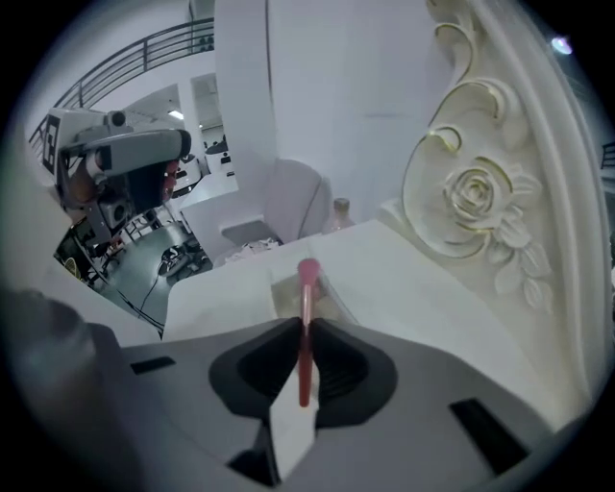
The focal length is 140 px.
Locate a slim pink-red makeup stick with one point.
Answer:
(307,274)

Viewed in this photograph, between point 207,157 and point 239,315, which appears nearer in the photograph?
point 239,315

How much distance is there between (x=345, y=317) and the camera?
0.386 ft

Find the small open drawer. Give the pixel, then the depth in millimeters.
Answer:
(332, 299), 134 millimeters

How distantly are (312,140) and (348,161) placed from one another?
0.167m

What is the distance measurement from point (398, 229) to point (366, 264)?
84mm

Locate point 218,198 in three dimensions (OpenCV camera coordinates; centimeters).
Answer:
(-47.7, -26.2, 67.5)

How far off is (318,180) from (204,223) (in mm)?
702

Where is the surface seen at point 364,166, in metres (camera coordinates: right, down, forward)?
(0.107, -0.154, 0.244)

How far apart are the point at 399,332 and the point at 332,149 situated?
1.207 ft

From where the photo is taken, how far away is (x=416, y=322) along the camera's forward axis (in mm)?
100

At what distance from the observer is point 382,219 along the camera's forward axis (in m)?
0.209

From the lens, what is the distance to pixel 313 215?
1.372ft

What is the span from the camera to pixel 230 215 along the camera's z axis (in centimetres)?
74.8

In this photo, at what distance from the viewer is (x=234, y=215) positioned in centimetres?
75.7

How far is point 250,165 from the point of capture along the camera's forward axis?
64.6 centimetres

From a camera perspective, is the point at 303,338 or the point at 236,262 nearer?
the point at 303,338

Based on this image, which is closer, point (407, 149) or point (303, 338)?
point (303, 338)

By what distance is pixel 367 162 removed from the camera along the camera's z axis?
9.21 inches
